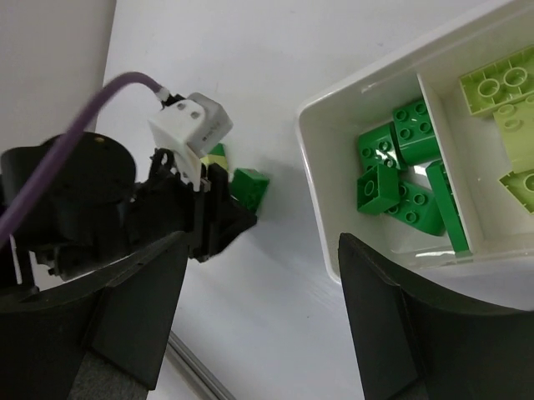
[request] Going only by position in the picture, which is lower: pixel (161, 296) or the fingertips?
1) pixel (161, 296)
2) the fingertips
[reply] 1
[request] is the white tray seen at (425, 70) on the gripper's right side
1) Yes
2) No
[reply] 1
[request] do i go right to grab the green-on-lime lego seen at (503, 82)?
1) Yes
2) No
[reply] 1
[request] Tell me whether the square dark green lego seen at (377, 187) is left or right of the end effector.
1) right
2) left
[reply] 1
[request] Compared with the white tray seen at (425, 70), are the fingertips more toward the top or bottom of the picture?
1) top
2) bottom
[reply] 2
